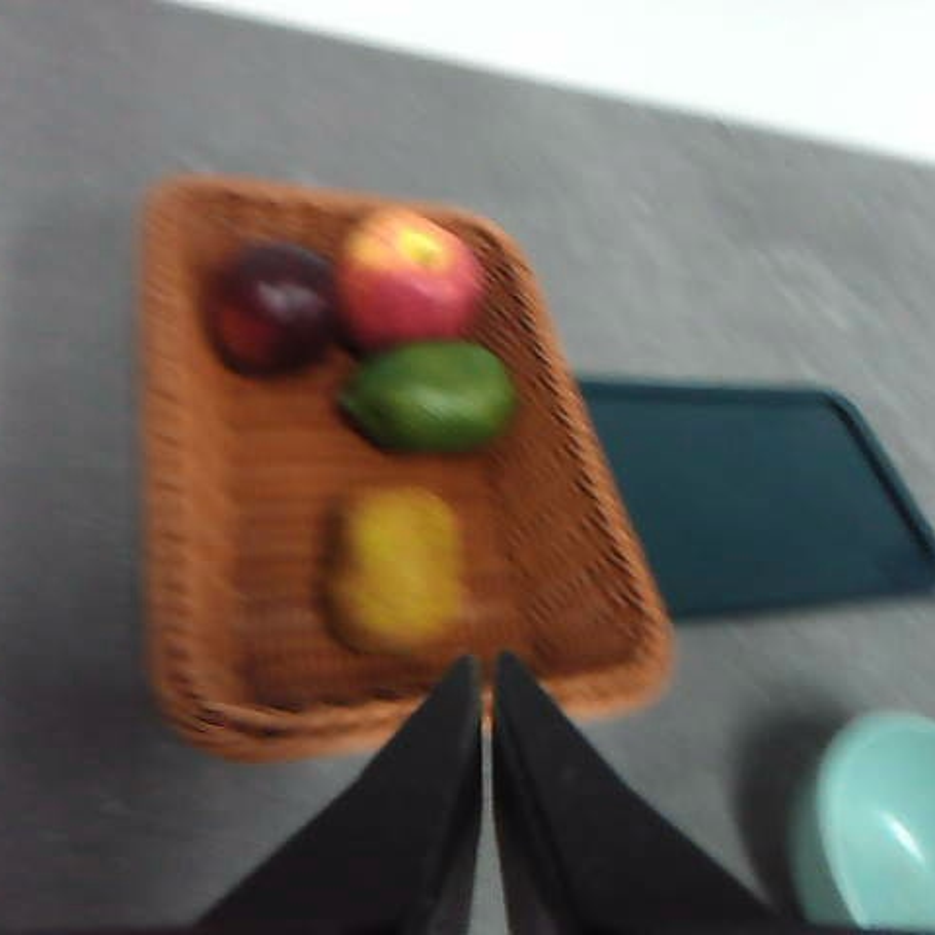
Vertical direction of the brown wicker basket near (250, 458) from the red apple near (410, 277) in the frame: down
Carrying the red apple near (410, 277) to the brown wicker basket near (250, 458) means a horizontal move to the left in the frame.
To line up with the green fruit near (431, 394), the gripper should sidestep left.
